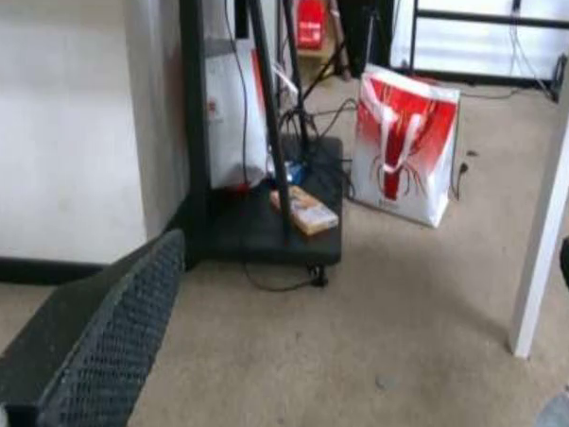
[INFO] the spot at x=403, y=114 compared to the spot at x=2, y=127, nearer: the spot at x=2, y=127
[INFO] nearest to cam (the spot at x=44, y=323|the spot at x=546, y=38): the spot at x=44, y=323
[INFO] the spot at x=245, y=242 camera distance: 42.5 inches
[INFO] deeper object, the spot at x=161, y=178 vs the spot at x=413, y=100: the spot at x=413, y=100
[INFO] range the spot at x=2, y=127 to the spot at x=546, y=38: 112.3 inches
